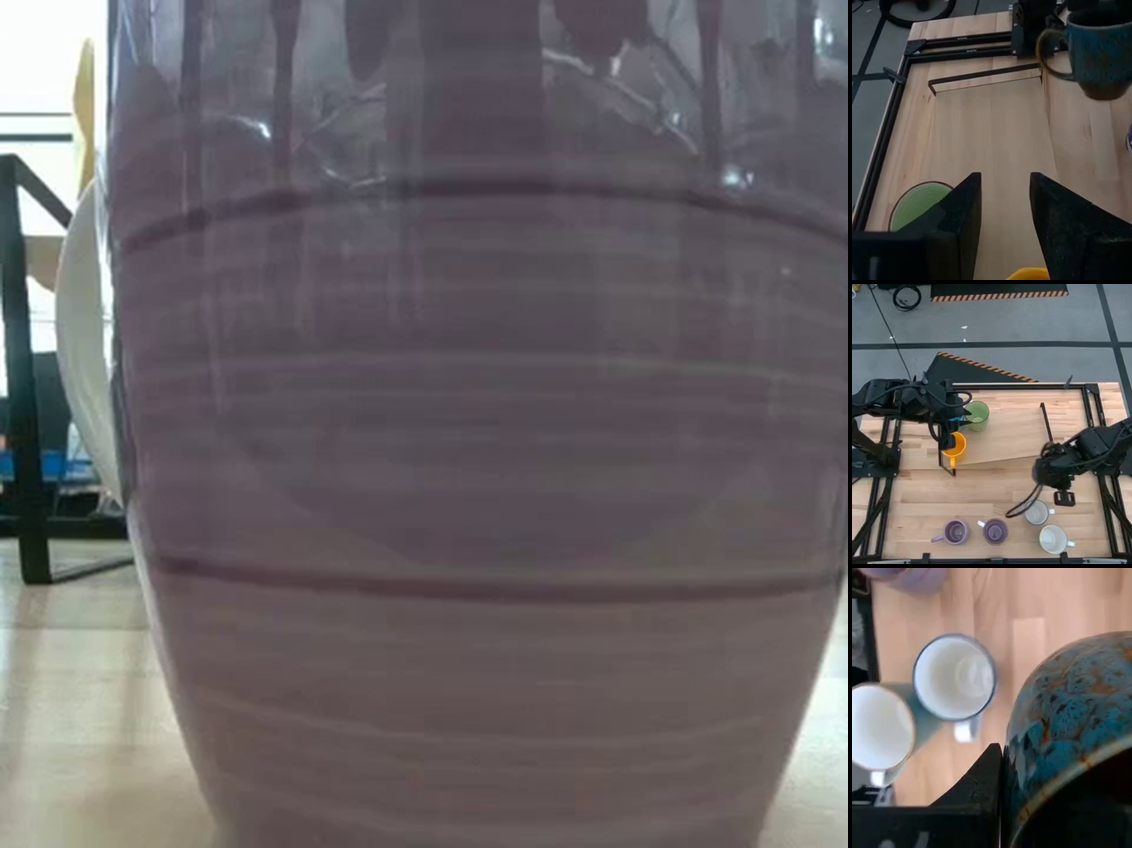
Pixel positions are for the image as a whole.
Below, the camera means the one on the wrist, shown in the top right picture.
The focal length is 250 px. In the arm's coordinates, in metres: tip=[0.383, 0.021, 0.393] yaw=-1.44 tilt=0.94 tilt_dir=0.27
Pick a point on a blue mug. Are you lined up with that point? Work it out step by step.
Blue mug: pixel (1101, 48)
Where the gripper would land if it went straight down: (1037, 274)
Error right in the picture ≈ 0.104 m
Error up in the picture ≈ 0.203 m
Picture right, in the arm's axes = (cos(yaw), sin(yaw)) = (cos(-1.44), sin(-1.44)) = (0.130, -0.991)
Picture up, in the arm's axes = (-sin(yaw), cos(yaw)) = (0.991, 0.130)
Move = error right · picture right + error up · picture up = 0.104 · (0.130, -0.991) + 0.203 · (0.991, 0.130) = (0.215, -0.077) m
New position = tip + move = (0.383, 0.021) + (0.215, -0.077) = (0.598, -0.056) m
Distance to move = √(0.215² + (-0.077)²) = 0.228 m
Lined up (within 0.02 m)? 0.228 ≥ 0.02, so no
